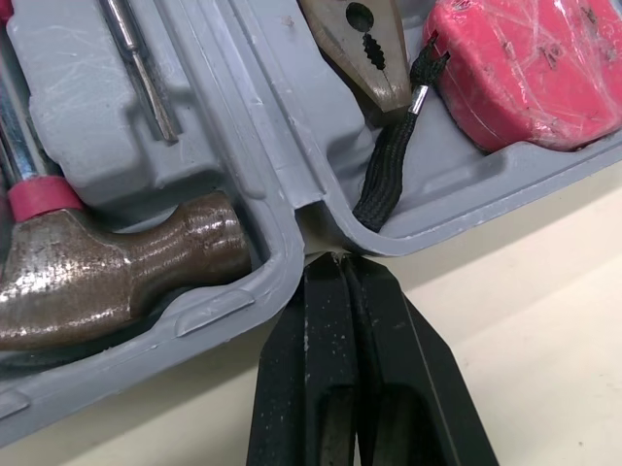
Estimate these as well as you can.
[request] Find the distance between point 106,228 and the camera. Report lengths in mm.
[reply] 89
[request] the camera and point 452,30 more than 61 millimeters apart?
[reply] yes
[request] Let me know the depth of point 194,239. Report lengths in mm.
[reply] 83
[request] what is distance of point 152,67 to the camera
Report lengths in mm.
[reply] 93
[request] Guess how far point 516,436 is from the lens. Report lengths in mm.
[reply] 104
